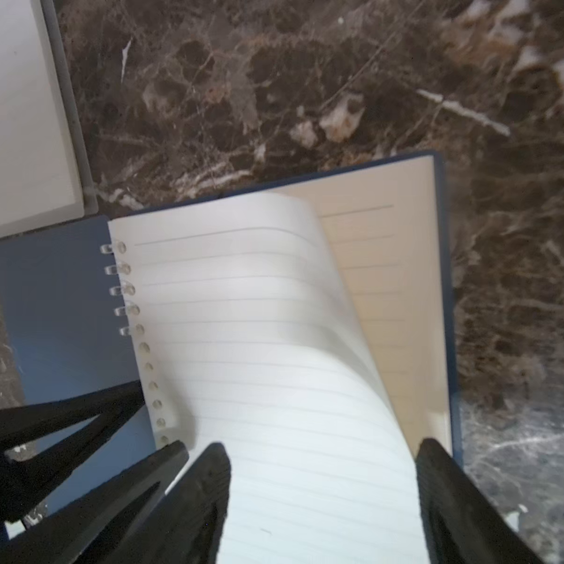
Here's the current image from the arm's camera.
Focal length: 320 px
**Question:** If the left and right halves of the photo were swapped, would the blue-covered notebook seen at (x=173, y=296) end up in the right half?
**Answer:** yes

**Question:** To correct an aim that landed on the page seen at (x=261, y=377) when the blue-covered notebook seen at (x=173, y=296) was the target, which way in the image should it move, right or left?
**Answer:** left

**Question:** Does a leftward nudge carry the blue cover seen at (x=73, y=353) away from the centre or toward the centre of the image?
**Answer:** away from the centre

